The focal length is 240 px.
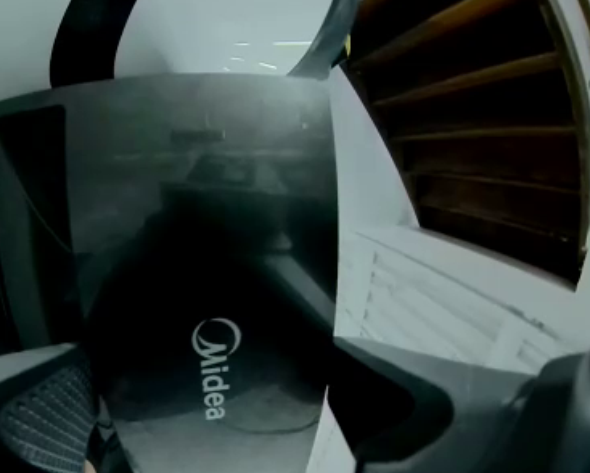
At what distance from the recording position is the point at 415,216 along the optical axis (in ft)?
6.79

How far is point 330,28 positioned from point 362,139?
5.031ft

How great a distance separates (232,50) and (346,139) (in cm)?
152.2

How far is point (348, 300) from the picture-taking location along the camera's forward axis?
10.640ft

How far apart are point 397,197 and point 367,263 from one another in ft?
3.91

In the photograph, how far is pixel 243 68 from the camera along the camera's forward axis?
12.73 inches

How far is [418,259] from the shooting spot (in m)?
2.00

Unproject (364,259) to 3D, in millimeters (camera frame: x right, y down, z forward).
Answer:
(835, 280, 3015)

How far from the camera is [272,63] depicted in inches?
13.12

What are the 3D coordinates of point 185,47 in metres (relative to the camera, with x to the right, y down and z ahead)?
(-0.130, -0.255, 0.248)

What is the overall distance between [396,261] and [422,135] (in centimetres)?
147.2

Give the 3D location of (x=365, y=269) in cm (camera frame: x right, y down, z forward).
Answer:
(86.5, 39.8, 304.2)

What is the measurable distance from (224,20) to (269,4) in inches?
2.39

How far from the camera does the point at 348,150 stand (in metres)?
1.71

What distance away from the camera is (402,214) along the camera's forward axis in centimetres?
208.6

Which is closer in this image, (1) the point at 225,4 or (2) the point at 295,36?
(1) the point at 225,4

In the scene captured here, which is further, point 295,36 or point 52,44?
point 295,36

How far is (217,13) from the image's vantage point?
221mm

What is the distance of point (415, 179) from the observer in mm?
1915

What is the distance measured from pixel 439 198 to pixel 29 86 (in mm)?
2135
